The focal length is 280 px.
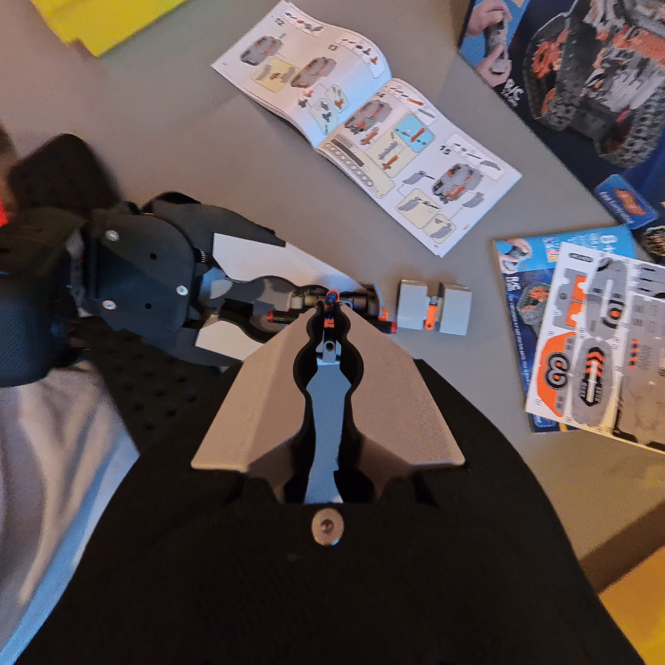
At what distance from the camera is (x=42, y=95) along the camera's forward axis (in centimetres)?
35.6

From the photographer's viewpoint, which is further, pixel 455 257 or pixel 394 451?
pixel 455 257

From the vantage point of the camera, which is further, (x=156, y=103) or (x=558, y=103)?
(x=156, y=103)

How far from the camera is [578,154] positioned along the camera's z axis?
0.271 metres

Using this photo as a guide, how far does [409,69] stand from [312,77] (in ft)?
0.375

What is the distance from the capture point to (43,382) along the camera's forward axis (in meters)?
0.269

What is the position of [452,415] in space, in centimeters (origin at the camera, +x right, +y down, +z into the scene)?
(3.3, 2.3, 7.6)

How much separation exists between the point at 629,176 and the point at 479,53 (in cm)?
20.0

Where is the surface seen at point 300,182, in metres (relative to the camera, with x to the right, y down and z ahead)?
(-0.035, -0.167, 0.310)

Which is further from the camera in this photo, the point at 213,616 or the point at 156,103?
the point at 156,103

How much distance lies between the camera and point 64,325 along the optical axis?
109 millimetres

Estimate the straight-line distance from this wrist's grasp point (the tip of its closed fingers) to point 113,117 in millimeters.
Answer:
414

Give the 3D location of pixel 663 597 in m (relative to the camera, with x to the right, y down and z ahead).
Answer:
(0.233, 0.187, 0.196)

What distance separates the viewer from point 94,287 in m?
0.157

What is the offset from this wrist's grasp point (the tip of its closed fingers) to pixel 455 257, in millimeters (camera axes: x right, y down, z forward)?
(127, -63, 130)

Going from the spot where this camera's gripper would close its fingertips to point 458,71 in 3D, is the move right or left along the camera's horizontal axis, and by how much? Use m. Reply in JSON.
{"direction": "right", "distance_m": 0.145}

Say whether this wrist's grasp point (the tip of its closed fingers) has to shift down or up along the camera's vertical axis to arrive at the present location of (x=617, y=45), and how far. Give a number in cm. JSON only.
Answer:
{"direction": "up", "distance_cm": 20.0}

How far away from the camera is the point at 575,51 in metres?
0.230

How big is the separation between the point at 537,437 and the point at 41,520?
1.416ft

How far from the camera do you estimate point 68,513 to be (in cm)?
24.8

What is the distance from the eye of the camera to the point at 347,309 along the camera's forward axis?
12.6cm

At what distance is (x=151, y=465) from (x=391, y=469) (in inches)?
2.19

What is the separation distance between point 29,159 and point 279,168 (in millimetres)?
285

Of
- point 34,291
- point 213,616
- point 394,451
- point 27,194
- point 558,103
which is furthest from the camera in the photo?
point 27,194

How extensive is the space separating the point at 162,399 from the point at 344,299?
204 mm

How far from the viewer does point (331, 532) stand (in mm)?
53

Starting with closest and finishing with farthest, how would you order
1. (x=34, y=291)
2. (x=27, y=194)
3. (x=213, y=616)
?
1. (x=213, y=616)
2. (x=34, y=291)
3. (x=27, y=194)
